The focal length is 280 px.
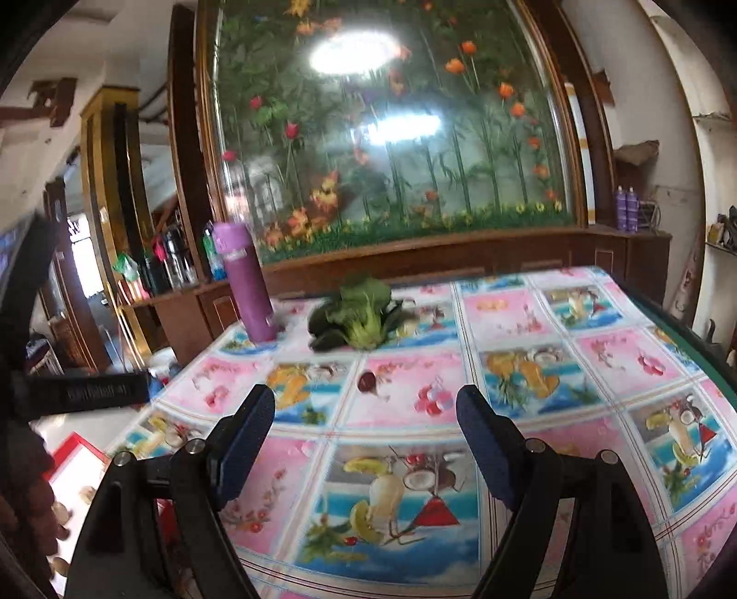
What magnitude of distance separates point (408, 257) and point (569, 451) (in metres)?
1.091

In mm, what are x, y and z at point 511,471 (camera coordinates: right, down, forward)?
(40, 44, 61)

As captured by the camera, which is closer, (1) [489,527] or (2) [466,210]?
(1) [489,527]

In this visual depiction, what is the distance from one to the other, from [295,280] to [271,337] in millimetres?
866

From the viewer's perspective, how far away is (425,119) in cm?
104.2

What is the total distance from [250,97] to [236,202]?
580 mm

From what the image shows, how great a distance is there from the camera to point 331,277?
4.234 ft

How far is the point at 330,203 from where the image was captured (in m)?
1.217

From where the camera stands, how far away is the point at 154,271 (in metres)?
1.323

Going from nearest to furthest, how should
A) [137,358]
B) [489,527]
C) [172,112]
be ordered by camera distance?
[489,527] → [172,112] → [137,358]

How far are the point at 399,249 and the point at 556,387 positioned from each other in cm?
101.3

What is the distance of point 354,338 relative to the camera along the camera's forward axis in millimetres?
388

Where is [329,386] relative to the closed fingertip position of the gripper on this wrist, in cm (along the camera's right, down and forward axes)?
(-4.5, 5.4, 20.5)

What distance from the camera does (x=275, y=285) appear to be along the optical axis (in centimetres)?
135.1

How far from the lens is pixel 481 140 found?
105.2cm

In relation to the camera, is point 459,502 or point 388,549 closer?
point 388,549

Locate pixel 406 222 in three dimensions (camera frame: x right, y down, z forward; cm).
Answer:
(19.1, -40.9, 124.4)

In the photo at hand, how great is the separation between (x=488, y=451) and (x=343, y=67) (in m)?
1.496

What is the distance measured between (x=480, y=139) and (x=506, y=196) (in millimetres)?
294

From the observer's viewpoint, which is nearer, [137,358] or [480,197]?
[480,197]

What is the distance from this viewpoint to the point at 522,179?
3.575ft

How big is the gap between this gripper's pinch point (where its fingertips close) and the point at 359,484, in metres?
0.123

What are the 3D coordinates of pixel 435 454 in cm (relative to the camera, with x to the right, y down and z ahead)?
(5.9, 11.9, 21.2)

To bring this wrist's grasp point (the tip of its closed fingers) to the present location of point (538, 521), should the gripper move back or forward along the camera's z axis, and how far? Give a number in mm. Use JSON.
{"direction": "back", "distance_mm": 87}

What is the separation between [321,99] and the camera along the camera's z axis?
104.7 centimetres

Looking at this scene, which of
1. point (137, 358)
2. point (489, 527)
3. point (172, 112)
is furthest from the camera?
point (137, 358)

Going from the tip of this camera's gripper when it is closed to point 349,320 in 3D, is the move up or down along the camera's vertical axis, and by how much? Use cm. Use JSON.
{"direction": "up", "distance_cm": 2.5}
